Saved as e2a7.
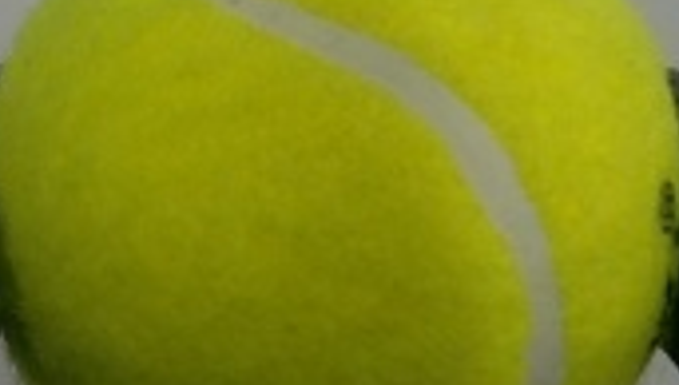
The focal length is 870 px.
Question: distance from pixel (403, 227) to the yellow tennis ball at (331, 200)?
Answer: 6 mm.

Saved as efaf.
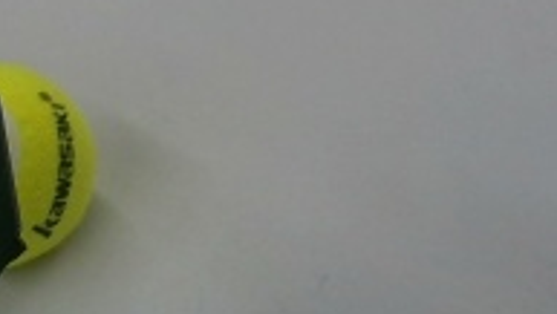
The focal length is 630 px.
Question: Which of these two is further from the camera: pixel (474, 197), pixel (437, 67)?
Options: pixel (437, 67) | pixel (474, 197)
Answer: pixel (437, 67)

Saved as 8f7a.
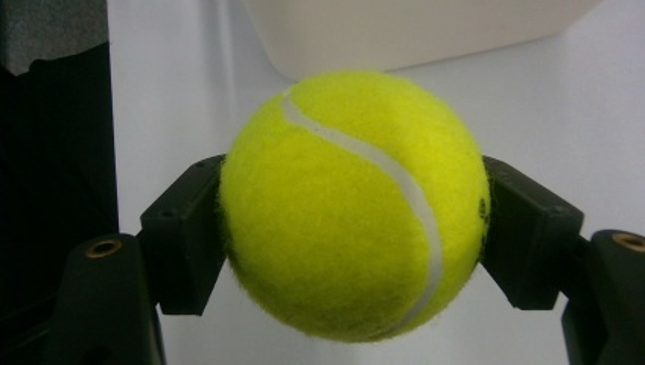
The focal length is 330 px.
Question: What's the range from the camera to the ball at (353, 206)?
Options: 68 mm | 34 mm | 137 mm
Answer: 68 mm

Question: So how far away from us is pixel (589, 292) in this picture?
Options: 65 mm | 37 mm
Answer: 65 mm

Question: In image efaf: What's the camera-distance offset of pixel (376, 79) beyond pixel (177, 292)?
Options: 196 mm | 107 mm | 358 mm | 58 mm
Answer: 58 mm

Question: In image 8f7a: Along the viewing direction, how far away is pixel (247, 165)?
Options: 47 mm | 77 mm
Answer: 77 mm

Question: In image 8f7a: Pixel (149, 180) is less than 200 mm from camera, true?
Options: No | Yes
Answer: No

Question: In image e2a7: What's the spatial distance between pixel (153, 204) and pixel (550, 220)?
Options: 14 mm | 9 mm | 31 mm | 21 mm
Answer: 31 mm

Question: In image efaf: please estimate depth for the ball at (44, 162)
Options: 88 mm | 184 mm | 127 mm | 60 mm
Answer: 184 mm

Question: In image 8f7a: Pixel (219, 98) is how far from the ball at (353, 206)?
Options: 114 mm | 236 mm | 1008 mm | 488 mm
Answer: 236 mm

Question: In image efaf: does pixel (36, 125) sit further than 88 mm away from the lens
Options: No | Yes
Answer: Yes

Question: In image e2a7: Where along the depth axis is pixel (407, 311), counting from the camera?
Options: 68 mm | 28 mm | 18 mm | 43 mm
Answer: 68 mm

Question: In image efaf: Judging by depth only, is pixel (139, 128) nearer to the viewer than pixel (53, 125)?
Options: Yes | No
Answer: No

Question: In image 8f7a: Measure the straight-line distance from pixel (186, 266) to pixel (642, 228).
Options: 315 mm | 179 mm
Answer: 315 mm

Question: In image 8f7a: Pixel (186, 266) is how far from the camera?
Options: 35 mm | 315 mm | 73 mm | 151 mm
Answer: 73 mm

